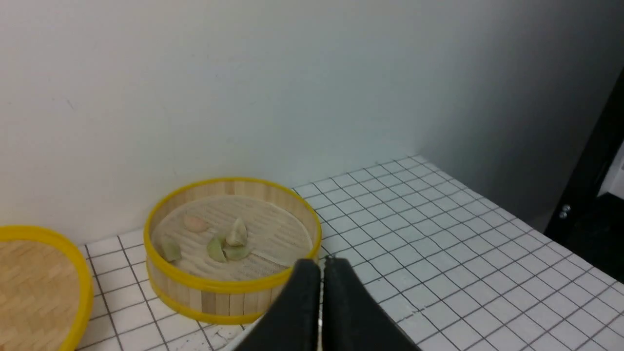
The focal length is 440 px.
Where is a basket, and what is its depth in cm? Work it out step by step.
Position in the image: (219, 297)
Edges: (145, 251), (318, 251)
Span in pixels = 318 − 145 = 173 px
Physical span ≈ 23.1 cm
Distance = focal length × physical span / span in pixels = 440 × 23.1 / 173 = 58.8 cm
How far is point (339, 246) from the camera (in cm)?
74.5
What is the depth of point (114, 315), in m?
0.570
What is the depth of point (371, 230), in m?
0.798
